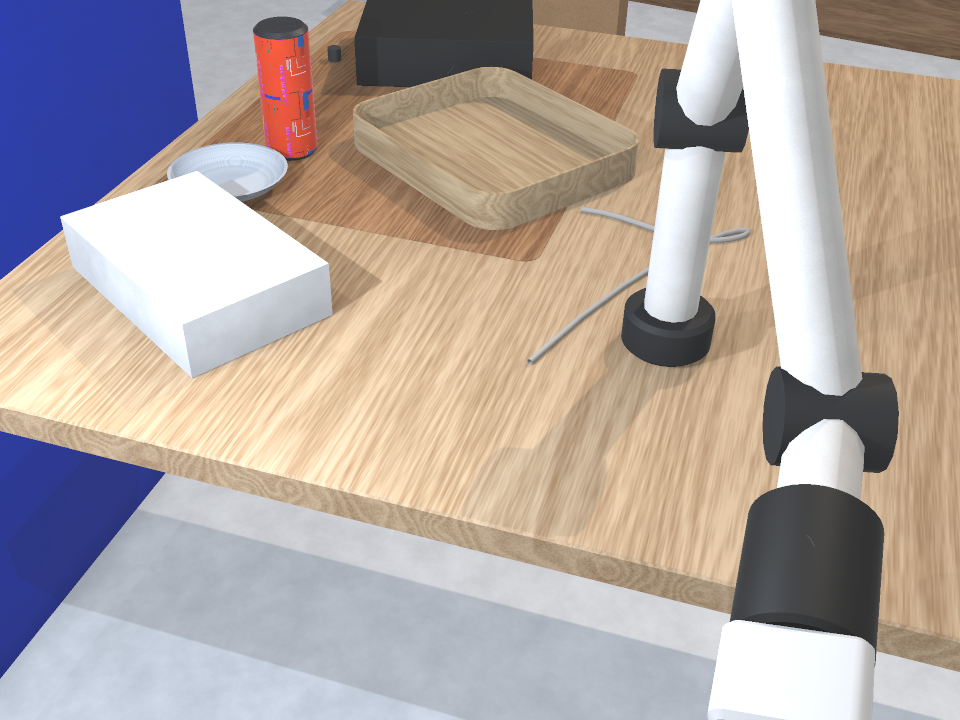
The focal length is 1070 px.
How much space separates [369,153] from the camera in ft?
3.621

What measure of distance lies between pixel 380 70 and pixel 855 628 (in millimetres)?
937

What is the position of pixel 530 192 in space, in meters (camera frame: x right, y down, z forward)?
(0.047, -0.156, 0.993)

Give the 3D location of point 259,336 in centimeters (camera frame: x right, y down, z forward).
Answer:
(-17.3, -1.8, 83.9)

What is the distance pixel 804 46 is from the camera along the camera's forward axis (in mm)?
543

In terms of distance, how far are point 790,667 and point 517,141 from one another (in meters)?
0.777

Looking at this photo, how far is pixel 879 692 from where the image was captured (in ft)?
4.944

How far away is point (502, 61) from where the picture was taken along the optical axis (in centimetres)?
123.1

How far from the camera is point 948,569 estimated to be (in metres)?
0.676

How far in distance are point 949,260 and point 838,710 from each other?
2.112 ft

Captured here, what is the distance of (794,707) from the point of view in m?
0.447

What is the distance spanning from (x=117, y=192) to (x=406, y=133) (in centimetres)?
30.5

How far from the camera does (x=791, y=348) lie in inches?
22.54

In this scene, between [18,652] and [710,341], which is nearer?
[710,341]

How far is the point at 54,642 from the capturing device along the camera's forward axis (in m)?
1.546

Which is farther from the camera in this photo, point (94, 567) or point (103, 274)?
point (94, 567)

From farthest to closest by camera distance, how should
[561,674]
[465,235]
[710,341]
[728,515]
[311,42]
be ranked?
[561,674] > [311,42] > [465,235] > [710,341] > [728,515]

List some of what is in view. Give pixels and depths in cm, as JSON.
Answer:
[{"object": "bowl", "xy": [234, 167], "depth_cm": 107.5}, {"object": "box", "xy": [441, 39], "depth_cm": 121.8}]
